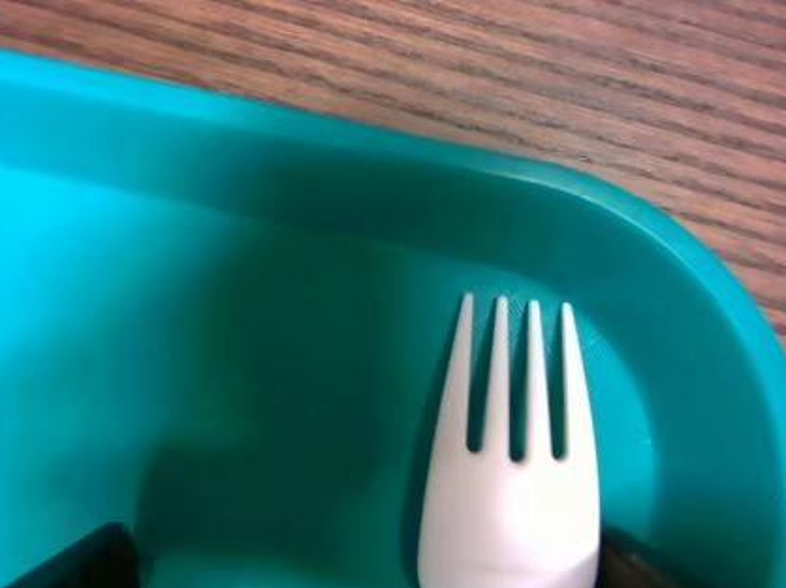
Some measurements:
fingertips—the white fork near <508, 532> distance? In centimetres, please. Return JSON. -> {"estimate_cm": 2.4}
